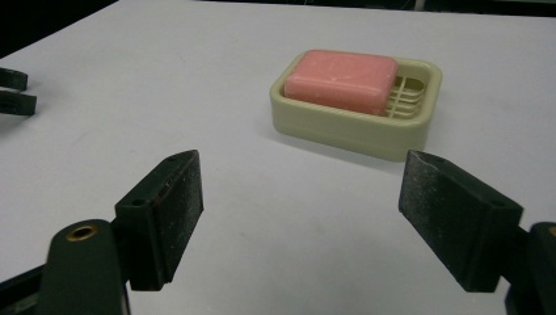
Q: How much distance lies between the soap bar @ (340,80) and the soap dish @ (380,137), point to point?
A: 5.0 centimeters
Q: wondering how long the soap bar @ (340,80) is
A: 7.3 centimeters
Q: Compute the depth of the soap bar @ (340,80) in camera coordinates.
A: 20.6 centimeters
